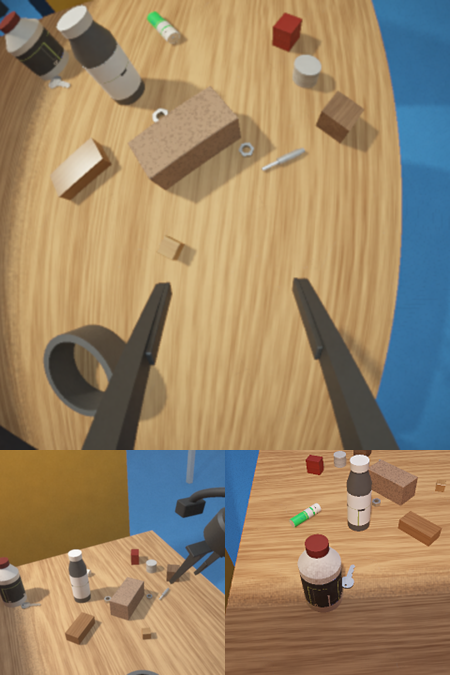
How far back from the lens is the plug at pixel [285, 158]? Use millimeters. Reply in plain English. 256 mm from the camera.
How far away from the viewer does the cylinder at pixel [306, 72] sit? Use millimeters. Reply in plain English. Close to 244 mm.
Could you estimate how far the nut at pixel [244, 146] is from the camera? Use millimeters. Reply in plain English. 266 mm, roughly.
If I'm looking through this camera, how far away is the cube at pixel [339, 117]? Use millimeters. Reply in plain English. That's 229 mm.
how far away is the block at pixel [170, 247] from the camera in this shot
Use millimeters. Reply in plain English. That's 249 mm.
